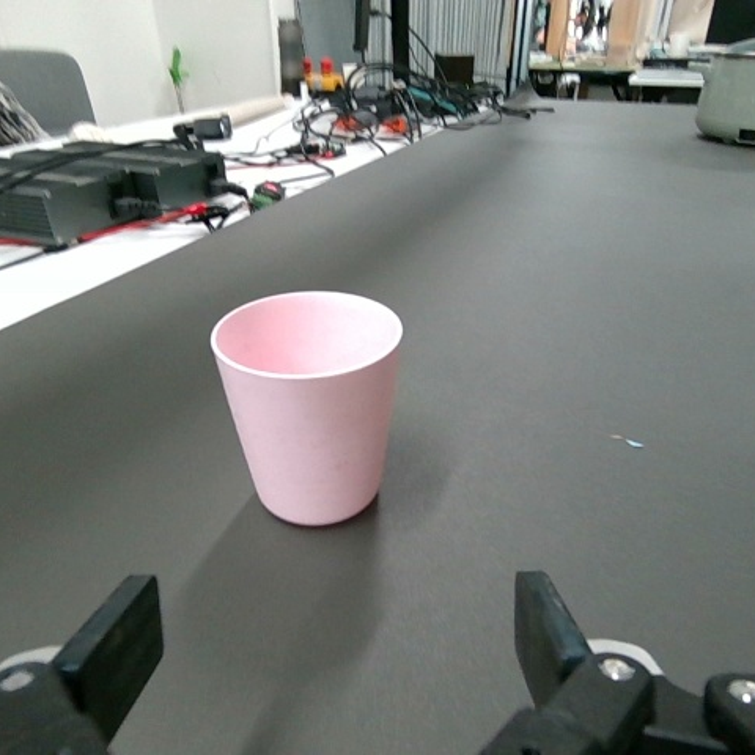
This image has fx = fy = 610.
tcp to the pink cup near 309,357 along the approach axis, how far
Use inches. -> 4.8 inches from the fingertips.
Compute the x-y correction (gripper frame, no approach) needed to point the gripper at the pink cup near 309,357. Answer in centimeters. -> The gripper should go 2.2 centimeters to the left and 6.4 centimeters up.
